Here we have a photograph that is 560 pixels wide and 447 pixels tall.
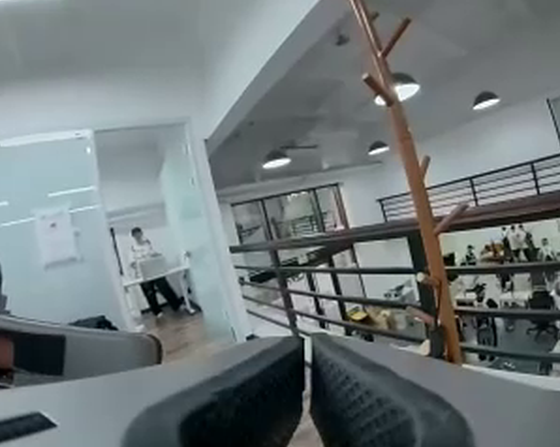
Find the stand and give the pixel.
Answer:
[406, 164]

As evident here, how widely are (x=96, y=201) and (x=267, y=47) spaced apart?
2.048 meters

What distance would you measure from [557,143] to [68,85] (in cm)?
749.5

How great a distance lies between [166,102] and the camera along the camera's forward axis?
106.94 inches

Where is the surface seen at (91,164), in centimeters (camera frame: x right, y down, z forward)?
(-181.1, -52.4, 243.2)

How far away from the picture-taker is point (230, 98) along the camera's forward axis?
2.304 metres

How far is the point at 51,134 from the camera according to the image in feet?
7.404

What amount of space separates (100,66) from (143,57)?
1.519ft

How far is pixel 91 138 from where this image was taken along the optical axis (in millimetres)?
2423

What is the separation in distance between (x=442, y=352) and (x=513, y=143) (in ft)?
19.996

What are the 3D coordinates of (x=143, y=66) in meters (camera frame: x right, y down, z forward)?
(-1.480, -1.619, 2.605)

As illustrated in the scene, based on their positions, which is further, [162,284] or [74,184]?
[162,284]

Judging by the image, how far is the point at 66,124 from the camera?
2313mm

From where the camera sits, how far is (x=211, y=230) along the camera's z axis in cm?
290.6

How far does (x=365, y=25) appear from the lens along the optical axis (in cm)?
52.1

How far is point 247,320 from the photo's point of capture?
9.829 ft

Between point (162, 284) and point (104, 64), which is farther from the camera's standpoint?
point (162, 284)
